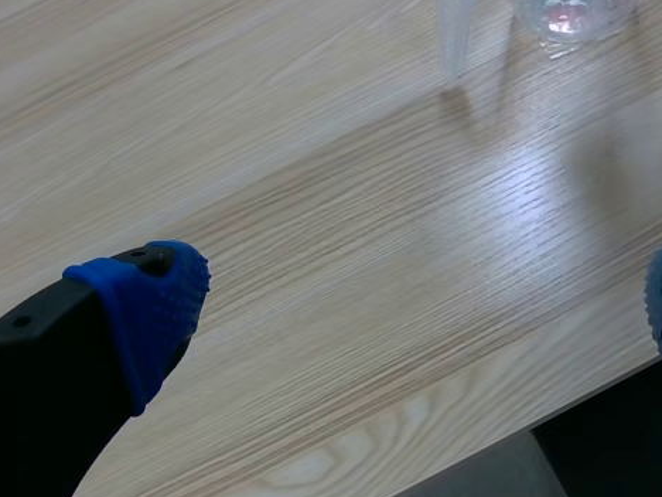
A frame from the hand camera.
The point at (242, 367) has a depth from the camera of 30 cm.
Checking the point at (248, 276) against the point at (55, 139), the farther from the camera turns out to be the point at (55, 139).
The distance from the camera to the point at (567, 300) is 26 cm.
